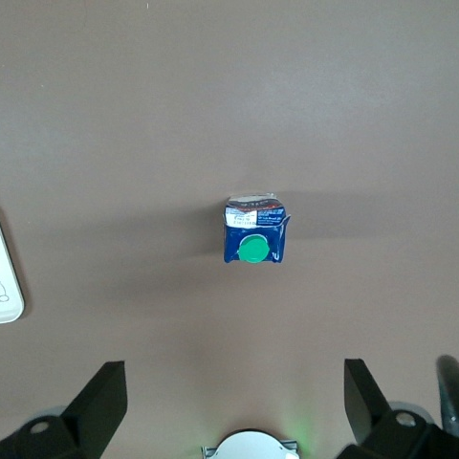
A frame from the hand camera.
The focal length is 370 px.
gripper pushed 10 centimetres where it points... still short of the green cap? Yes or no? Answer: Yes
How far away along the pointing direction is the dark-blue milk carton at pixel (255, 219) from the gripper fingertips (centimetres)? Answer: 25.5 centimetres
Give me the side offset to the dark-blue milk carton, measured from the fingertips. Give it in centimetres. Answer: Right by 0.9 centimetres
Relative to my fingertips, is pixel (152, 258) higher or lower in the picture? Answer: Higher
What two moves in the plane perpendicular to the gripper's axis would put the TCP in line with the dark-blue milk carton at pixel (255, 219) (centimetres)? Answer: Right by 0.9 centimetres and up by 4.3 centimetres
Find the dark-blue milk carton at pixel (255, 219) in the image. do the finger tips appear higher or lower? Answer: Lower
